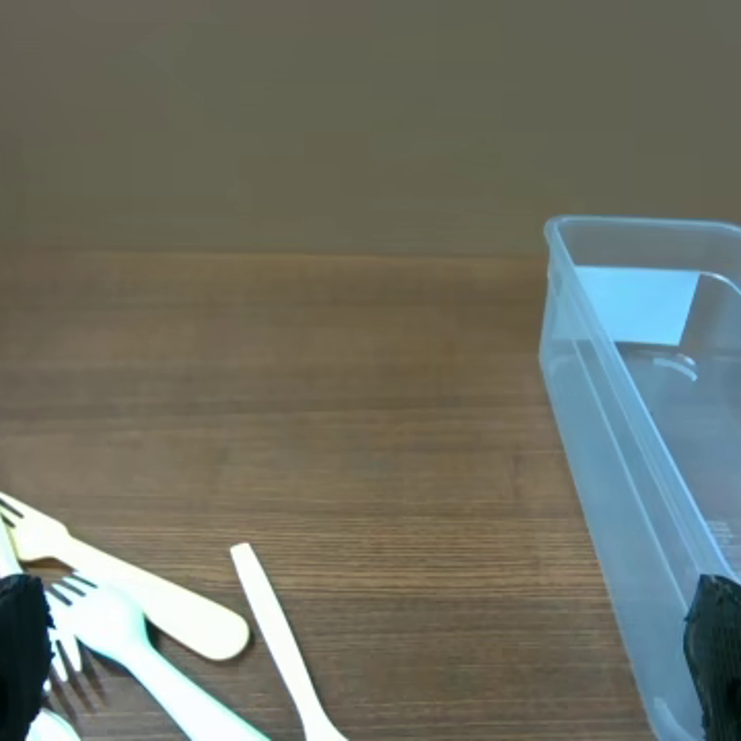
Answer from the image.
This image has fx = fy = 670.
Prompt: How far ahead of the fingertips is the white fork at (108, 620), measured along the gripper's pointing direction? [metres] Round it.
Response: 0.12

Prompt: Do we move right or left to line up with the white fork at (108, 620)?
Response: left

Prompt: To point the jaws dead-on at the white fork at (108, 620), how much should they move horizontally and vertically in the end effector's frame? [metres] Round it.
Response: left 0.11, down 0.13

